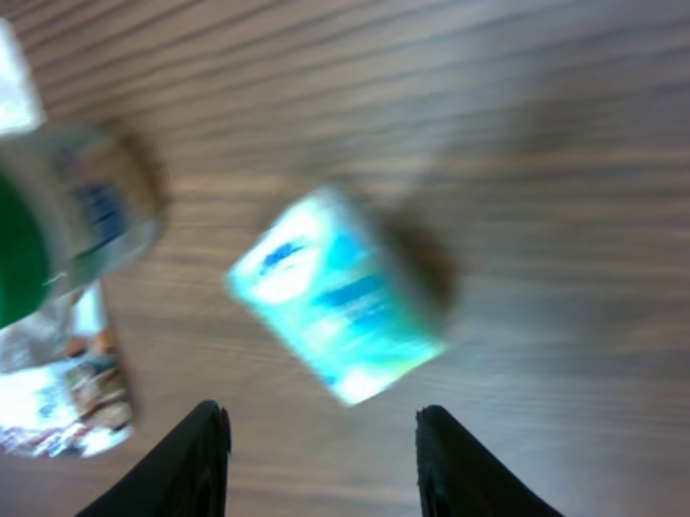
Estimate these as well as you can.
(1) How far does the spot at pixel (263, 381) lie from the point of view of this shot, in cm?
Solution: Around 23.5cm
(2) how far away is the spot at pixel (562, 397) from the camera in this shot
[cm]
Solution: Around 18.4cm
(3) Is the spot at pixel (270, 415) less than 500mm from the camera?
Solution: Yes
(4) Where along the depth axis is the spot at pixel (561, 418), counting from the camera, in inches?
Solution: Around 7.4in
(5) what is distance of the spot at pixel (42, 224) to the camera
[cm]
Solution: Around 15.3cm
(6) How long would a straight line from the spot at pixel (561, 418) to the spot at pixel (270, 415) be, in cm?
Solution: Around 13.8cm
